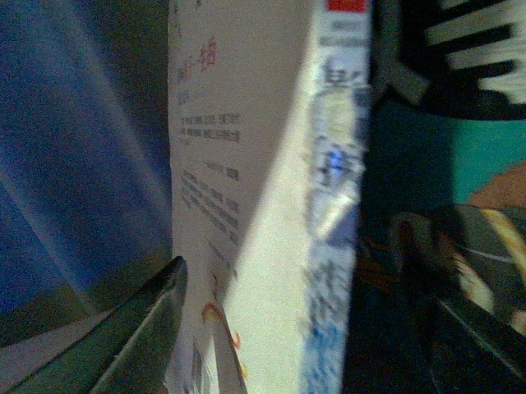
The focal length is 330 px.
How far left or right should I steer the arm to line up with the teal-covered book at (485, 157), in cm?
4.2 centimetres to the right to line up with the teal-covered book at (485, 157).

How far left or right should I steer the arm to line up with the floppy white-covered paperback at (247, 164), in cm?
1.2 centimetres to the left to line up with the floppy white-covered paperback at (247, 164).

